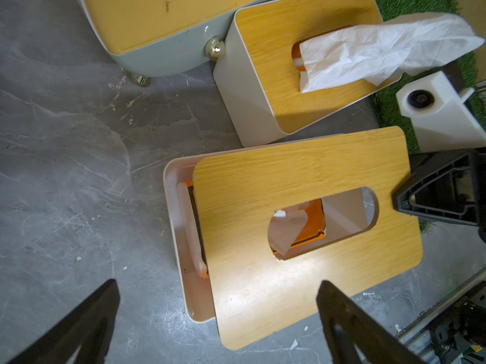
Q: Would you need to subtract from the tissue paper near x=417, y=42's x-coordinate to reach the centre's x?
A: Yes.
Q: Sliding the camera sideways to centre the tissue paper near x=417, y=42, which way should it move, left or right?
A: Right.
